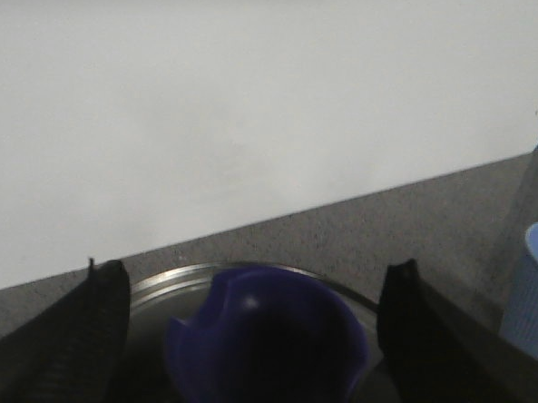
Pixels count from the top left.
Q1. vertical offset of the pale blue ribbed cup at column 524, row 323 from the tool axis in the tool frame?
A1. Move 14.6 centimetres down.

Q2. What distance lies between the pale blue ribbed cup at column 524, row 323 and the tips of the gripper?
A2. I'd put it at 29.2 centimetres.

